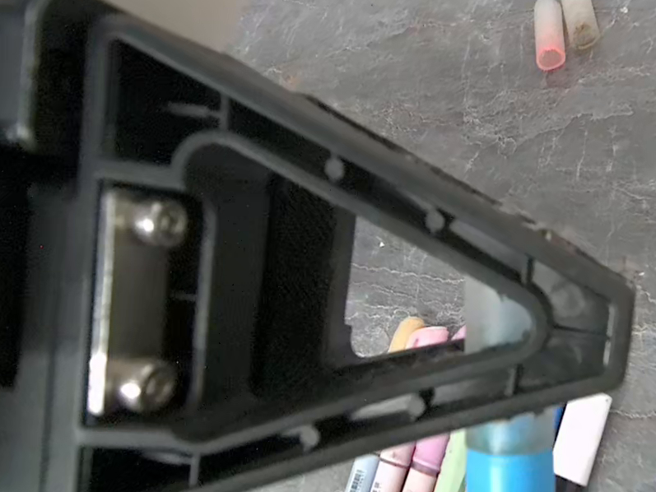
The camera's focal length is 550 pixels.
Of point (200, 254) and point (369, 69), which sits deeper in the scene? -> point (369, 69)
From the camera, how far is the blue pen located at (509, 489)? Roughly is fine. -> 80 mm
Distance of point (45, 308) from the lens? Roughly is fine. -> 87 mm
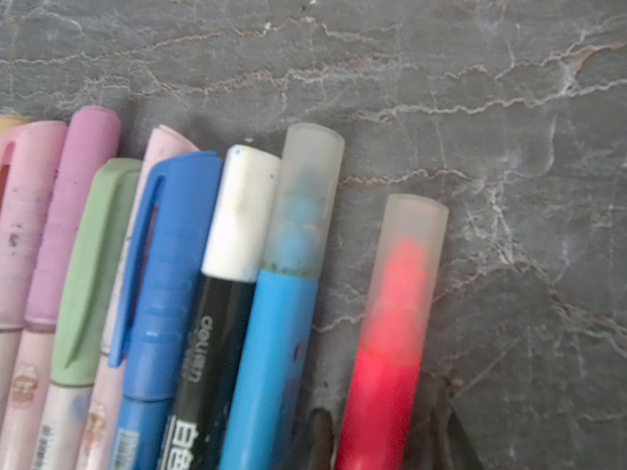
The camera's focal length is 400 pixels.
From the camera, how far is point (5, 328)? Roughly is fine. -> 125 mm
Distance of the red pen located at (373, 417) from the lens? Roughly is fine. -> 84 mm
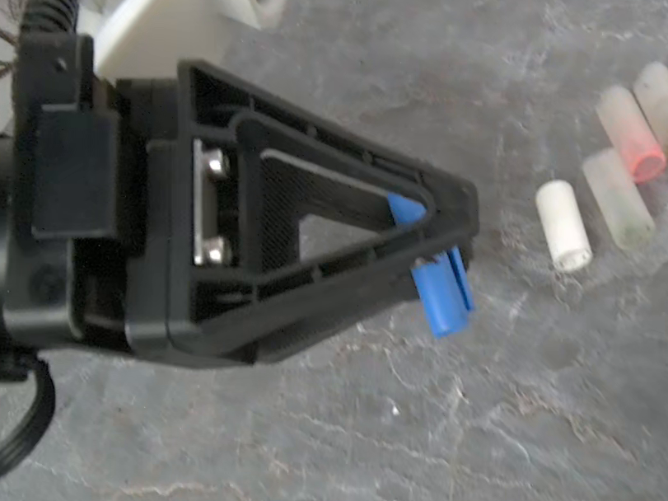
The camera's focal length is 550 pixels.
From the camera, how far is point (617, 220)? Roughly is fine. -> 192 mm
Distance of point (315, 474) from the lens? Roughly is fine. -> 231 mm
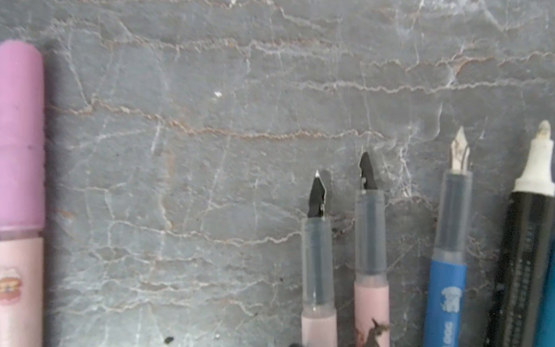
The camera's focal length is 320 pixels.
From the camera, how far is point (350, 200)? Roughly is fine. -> 116 mm
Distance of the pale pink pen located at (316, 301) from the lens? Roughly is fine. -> 105 mm
